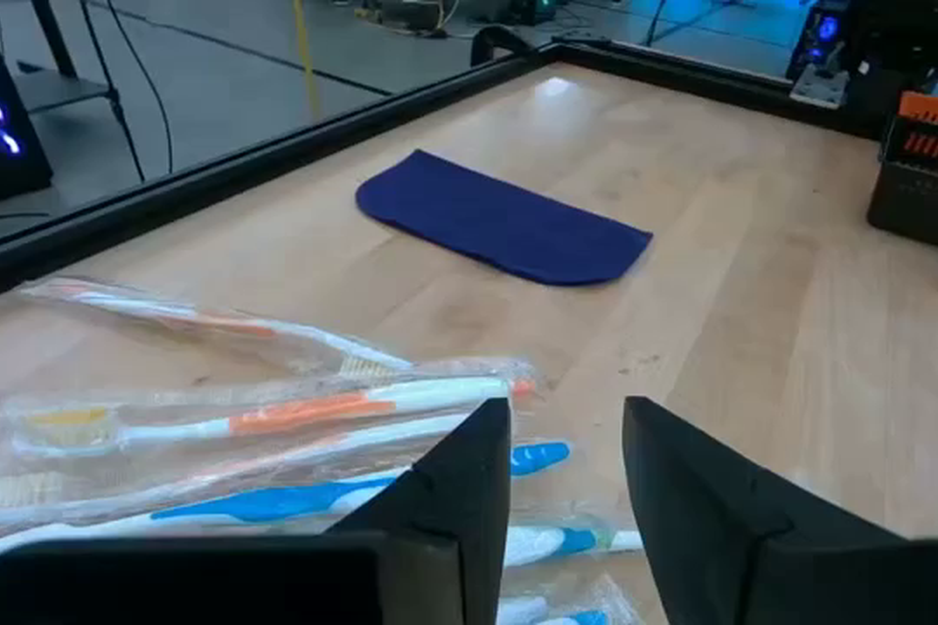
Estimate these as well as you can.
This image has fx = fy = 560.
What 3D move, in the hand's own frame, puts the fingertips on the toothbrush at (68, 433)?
Looks like 182 mm left, 60 mm down and 90 mm forward.
